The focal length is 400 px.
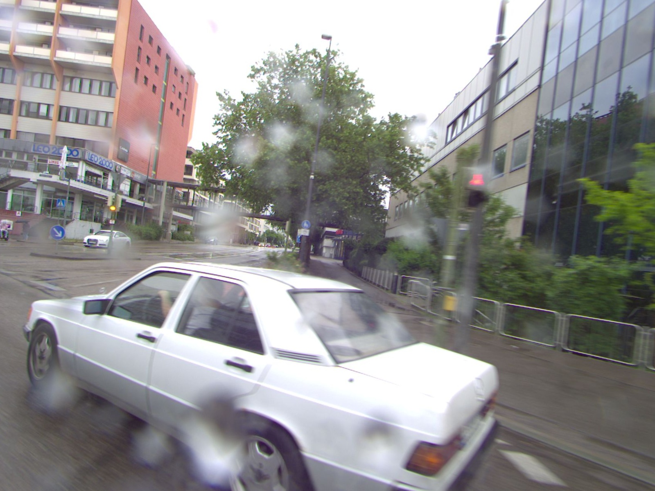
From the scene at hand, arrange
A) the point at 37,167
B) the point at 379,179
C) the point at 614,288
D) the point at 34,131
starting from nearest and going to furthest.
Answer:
the point at 614,288
the point at 379,179
the point at 37,167
the point at 34,131

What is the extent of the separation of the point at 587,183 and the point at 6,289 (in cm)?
1263

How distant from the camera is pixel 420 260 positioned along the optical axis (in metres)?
19.3

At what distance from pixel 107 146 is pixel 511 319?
186 ft

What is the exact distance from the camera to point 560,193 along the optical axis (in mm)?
17654

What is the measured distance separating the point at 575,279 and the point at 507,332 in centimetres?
241

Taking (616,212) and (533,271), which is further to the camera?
(533,271)

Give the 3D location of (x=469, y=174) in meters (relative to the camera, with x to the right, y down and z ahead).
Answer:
(2.04, -0.98, 5.86)

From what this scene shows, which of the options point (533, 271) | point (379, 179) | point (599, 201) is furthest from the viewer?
point (379, 179)

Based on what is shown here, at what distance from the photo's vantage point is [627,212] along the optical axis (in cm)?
786

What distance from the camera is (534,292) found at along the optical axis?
34.4ft

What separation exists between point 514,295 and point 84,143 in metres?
55.4

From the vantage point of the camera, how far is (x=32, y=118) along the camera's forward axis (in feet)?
175

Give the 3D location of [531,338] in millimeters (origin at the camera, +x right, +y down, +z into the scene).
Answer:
(5524, 2444, 10959)

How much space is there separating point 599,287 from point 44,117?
67.0 m

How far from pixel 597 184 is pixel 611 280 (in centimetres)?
208

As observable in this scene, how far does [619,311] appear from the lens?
8.83m

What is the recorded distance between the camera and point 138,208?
55.0 metres

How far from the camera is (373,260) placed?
2799cm

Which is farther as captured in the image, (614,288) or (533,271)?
(533,271)

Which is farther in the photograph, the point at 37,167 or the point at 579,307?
the point at 37,167

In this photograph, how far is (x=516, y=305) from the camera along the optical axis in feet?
33.4

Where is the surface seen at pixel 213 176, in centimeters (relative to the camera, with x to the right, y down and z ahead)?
(-754, -435, 2663)
